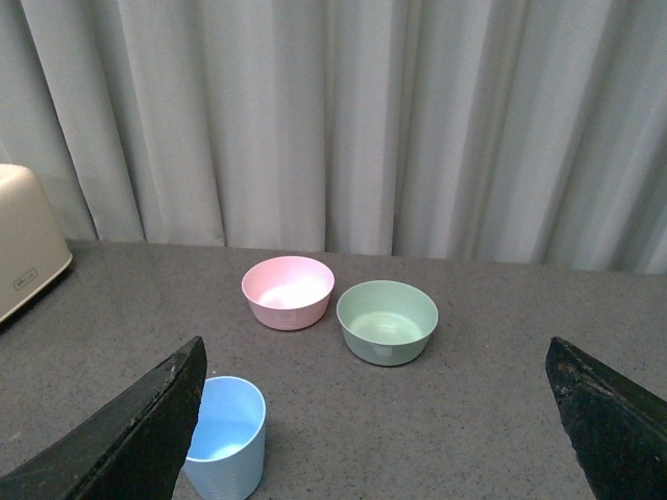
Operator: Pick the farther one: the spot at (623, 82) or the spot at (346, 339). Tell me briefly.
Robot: Probably the spot at (623, 82).
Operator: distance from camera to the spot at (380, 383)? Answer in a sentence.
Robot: I'd say 18 inches.
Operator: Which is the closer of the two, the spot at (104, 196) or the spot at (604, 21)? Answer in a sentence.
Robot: The spot at (604, 21) sits closer.
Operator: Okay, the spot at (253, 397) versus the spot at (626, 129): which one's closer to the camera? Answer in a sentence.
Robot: Pretty sure it's the spot at (253, 397).
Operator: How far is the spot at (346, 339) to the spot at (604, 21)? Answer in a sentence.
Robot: My estimate is 19 inches.
